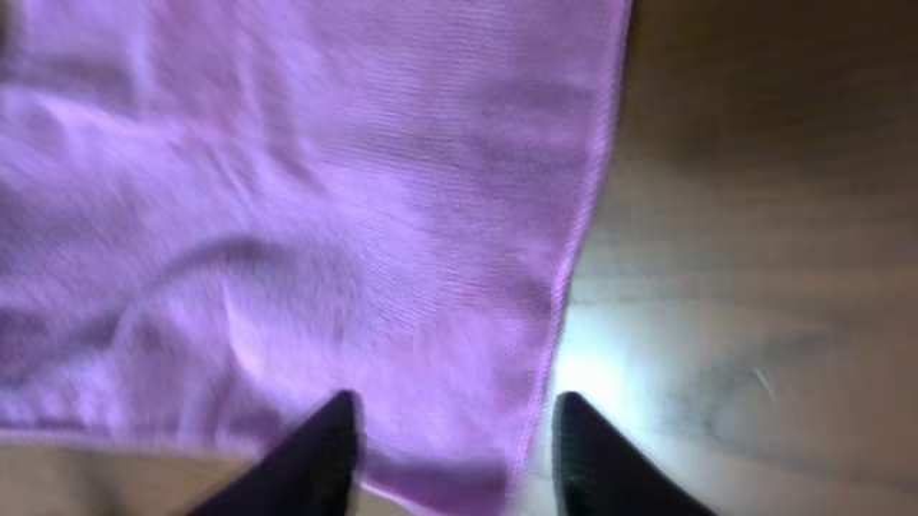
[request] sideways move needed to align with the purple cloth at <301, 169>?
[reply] 6.4 cm to the left
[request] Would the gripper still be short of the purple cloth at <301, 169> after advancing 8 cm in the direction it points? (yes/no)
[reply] Yes
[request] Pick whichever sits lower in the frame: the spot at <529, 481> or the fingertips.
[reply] The spot at <529, 481>
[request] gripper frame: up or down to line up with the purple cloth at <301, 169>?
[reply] Up
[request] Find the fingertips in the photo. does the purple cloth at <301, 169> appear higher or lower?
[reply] Higher
